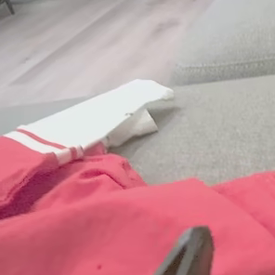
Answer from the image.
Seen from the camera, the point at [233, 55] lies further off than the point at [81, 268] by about 38.8 centimeters.
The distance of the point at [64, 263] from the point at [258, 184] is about 9.4 centimeters.
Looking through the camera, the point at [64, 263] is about 21.8 centimeters away.
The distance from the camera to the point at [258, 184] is 21.9 centimeters.
